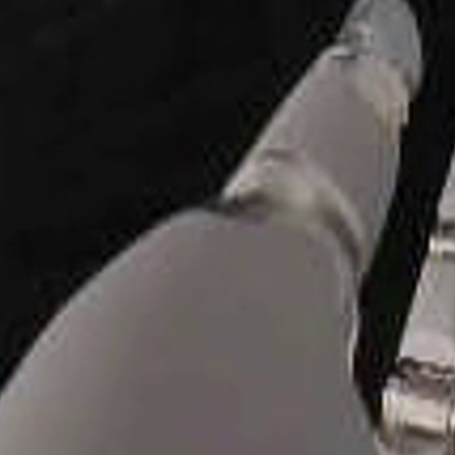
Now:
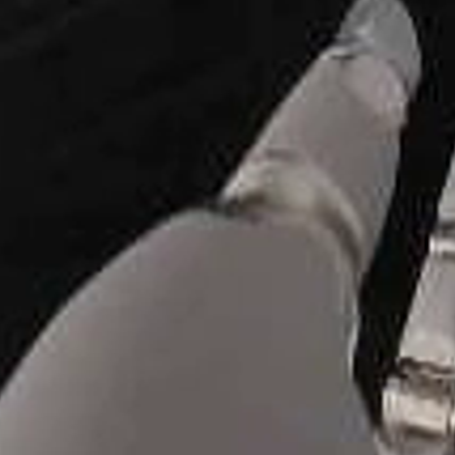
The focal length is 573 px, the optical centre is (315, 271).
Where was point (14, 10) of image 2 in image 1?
[23, 12]
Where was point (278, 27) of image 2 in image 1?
[287, 32]
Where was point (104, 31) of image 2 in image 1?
[112, 34]
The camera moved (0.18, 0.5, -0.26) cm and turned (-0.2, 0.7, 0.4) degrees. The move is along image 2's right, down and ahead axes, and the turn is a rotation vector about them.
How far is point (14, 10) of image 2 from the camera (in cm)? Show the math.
Match in image 1: (23, 12)
Lens distortion: too large to triangulate
Depth by eye ≈ 127.7 cm
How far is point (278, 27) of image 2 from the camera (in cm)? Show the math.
Match in image 1: (287, 32)
Lens distortion: too large to triangulate
Depth by eye ≈ 95.9 cm
